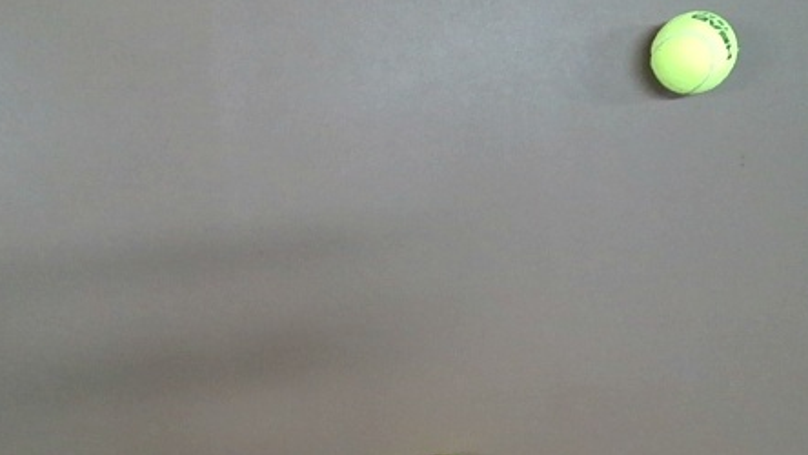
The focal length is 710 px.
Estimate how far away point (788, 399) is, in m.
0.678
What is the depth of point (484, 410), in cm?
68.6
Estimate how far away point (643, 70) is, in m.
0.620
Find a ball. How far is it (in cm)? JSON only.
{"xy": [696, 44], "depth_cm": 56.0}
